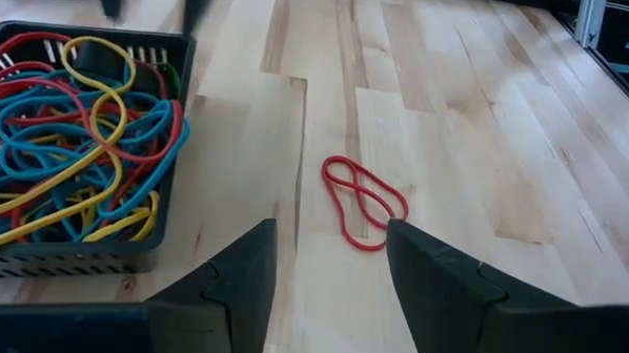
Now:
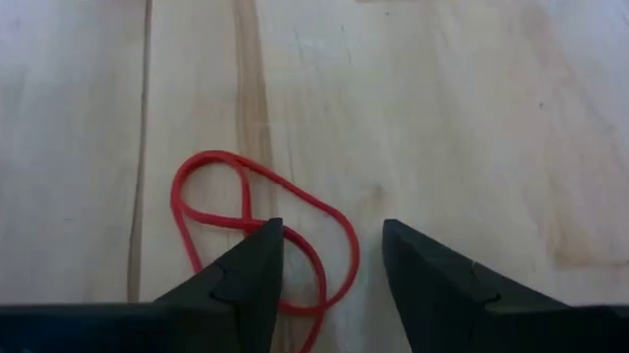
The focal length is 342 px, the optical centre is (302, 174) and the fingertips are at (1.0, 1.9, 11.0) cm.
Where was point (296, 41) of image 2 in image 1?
[374, 118]
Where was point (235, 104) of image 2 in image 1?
[344, 137]
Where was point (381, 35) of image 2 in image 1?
[416, 124]
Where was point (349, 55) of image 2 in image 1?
[400, 129]
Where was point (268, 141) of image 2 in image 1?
[360, 154]
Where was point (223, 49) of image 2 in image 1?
[339, 114]
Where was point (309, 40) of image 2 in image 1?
[381, 119]
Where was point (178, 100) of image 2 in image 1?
[319, 131]
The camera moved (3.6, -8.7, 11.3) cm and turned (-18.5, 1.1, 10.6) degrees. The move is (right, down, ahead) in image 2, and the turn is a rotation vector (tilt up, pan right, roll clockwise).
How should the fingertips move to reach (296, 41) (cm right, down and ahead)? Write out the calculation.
Same point in image 1: (374, 118)
Lens distortion: small
With the camera's turn undone = (374, 118) rotated by (18.5, -1.1, -10.6) degrees = (352, -19)
Shift in y = -19 − 41 = -60 px
Pixels from centre = -19 − 174 = -193 px
Depth = (focal length × move down − pixels from centre × move ahead) ÷ shift = (342 × (-8.7) − (-193) × 11.3) ÷ (-60) = (-2975.4 − (-2180.9)) ÷ (-60) = -794.5 ÷ (-60) = 13.2 cm
Right of the camera = (x − centre x) × depth ÷ focal length = (296 − 302) × 13.2 ÷ 342 = -0.2 cm
Down from the camera = (y − centre y) × depth ÷ focal length = (41 − 174) × 13.2 ÷ 342 = -5.1 cm
From the fingertips = (right, down, depth) − fingertips = (-0.2, -5.1, 13.2) − (1.0, 1.9, 11.0) = (-1.2, -7.0, 2.2) cm
Between the fingers? no
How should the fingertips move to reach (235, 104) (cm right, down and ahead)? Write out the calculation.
Same point in image 1: (344, 137)
Lens distortion: small
With the camera's turn undone = (344, 137) rotated by (18.5, -1.1, -10.6) degrees = (322, 10)
Shift in y = 10 − 104 = -94 px
Pixels from centre = 10 − 174 = -164 px
Depth = (focal length × move down − pixels from centre × move ahead) ÷ shift = (342 × (-8.7) − (-164) × 11.3) ÷ (-94) = (-2975.4 − (-1853.2)) ÷ (-94) = -1122.2 ÷ (-94) = 11.9 cm
Right of the camera = (x − centre x) × depth ÷ focal length = (235 − 302) × 11.9 ÷ 342 = -2.3 cm
Down from the camera = (y − centre y) × depth ÷ focal length = (104 − 174) × 11.9 ÷ 342 = -2.4 cm
From the fingertips = (right, down, depth) − fingertips = (-2.3, -2.4, 11.9) − (1.0, 1.9, 11.0) = (-3.3, -4.3, 0.9) cm
Between the fingers? no
